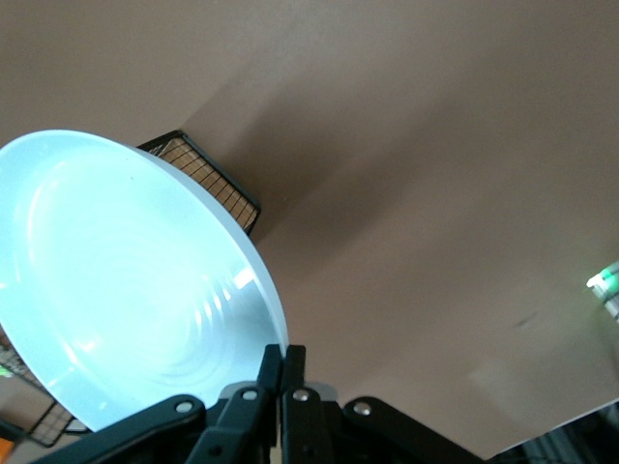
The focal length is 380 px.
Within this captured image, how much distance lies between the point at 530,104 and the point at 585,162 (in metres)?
0.112

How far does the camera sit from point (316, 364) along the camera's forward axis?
67.1cm

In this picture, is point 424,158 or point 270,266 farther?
point 270,266

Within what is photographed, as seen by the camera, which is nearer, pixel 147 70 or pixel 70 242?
pixel 70 242

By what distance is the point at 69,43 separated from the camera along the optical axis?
0.462 meters

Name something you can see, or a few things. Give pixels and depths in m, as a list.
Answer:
- plate [127,280]: 0.201 m

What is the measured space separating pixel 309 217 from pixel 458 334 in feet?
1.051

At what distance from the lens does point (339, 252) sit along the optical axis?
1.856ft

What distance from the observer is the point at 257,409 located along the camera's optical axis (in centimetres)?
11.2

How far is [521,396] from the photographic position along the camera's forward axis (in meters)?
0.667

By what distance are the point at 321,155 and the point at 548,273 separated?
0.381 meters

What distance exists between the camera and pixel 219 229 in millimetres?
153

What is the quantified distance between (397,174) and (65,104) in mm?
456

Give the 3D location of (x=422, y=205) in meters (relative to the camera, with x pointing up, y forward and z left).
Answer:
(0.039, 0.522, -0.154)

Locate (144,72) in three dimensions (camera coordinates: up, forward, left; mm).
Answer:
(205, 471, 212)

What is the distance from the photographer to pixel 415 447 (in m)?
0.094

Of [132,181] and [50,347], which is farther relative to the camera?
[50,347]

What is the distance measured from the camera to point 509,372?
645mm
